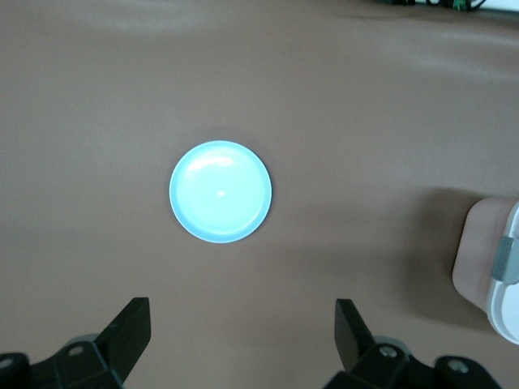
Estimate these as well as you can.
The blue plate has a depth from the camera of 0.583m.
Side to side, the width of the blue plate is about 0.185m.
